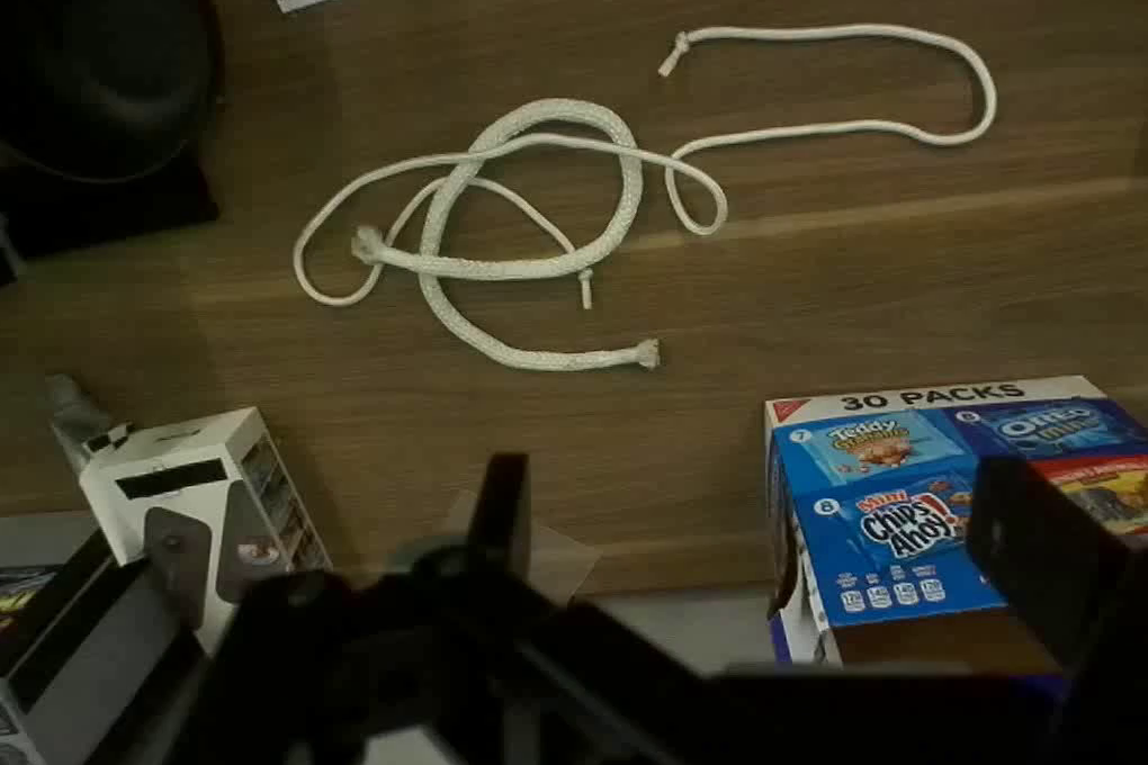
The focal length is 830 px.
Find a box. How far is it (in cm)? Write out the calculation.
Position in the image: (186, 484)
Endpoints: (127, 563), (292, 482)
Apparent span = sqrt((292 - 127)**2 + (563 - 482)**2) = 184 px
Physical span ~ 14.2 cm
Distance from the camera = focal length * physical span / apparent span = 830 * 14.2 / 184 = 64.1 cm
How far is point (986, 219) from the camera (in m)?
0.57
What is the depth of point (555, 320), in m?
0.62
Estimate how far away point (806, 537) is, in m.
0.50
